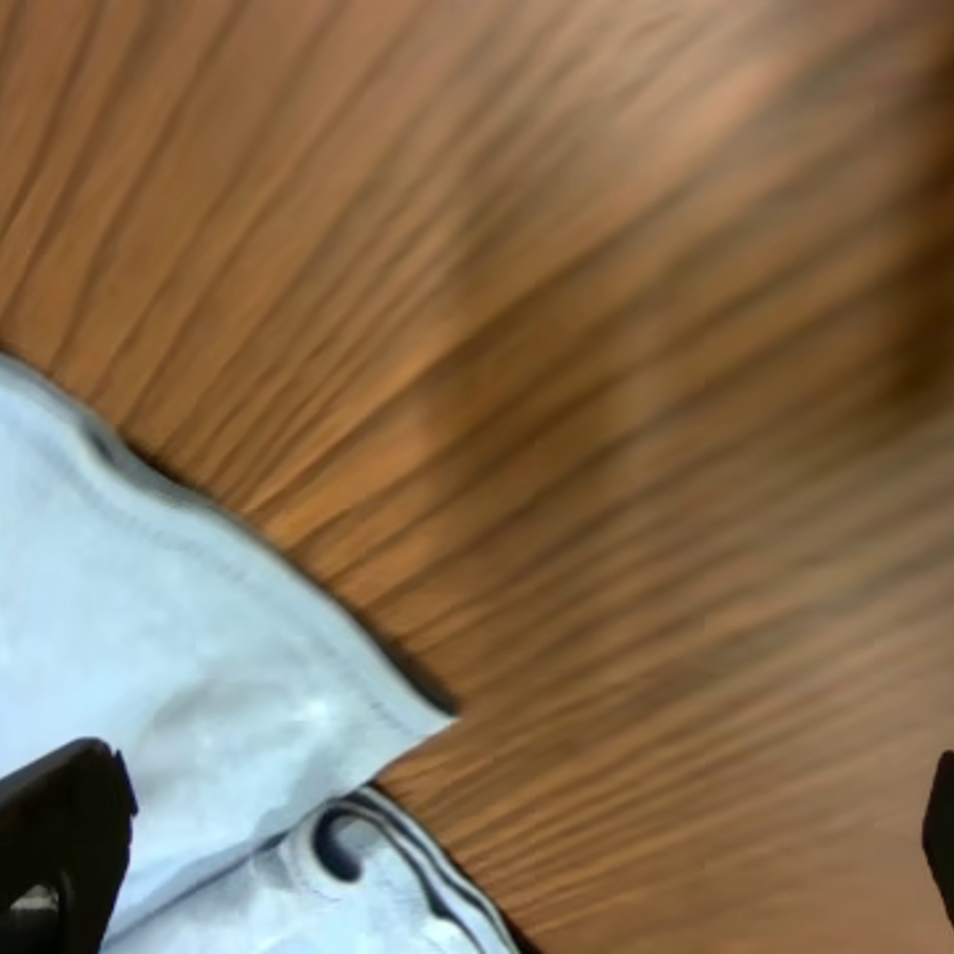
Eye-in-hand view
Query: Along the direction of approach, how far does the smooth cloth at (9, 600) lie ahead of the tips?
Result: 10cm
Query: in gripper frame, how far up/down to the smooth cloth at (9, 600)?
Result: 4cm down
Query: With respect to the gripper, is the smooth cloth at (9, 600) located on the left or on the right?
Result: left
